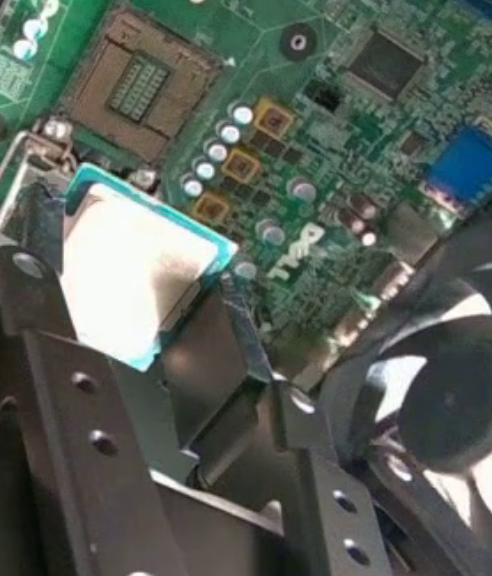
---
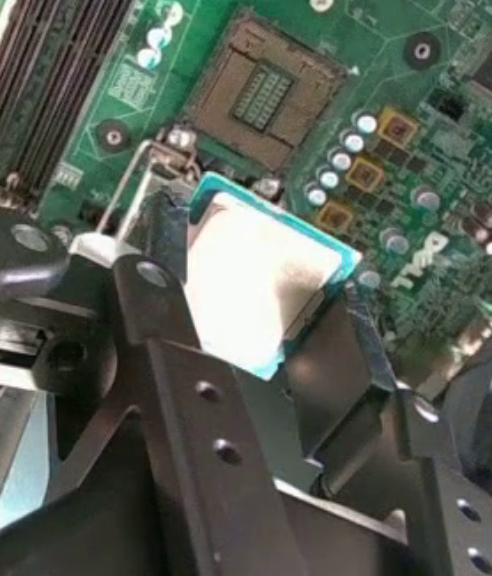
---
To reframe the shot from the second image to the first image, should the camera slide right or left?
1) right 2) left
1)
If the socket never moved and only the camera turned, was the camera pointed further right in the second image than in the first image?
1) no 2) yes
1)
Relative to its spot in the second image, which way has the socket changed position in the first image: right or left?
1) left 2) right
1)
